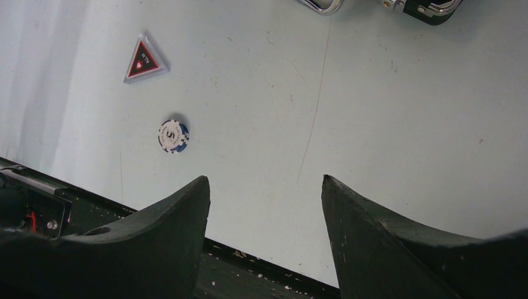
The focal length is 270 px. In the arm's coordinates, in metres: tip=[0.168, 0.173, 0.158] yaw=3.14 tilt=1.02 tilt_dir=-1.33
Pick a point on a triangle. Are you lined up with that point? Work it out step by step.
Triangle: pixel (147, 66)
Going straight down, the gripper lands at: (316, 177)
Gap right in the image ≈ -0.219 m
Gap up in the image ≈ 0.148 m
Image right, in the arm's axes = (cos(yaw), sin(yaw)) = (cos(3.14), sin(3.14)) = (-1.000, 0.002)
Image up, in the arm's axes = (-sin(yaw), cos(yaw)) = (-0.002, -1.000)
Move = gap right * image right + gap up * image up = -0.219 * (-1.000, 0.002) + 0.148 * (-0.002, -1.000) = (0.219, -0.148) m
Target = tip + move = (0.168, 0.173) + (0.219, -0.148) = (0.387, 0.025) m
Distance to move = sqrt(0.219^2 + (-0.148)^2) = 0.264 m
Lined up (within 0.02 m)? 0.264 >= 0.02, so no
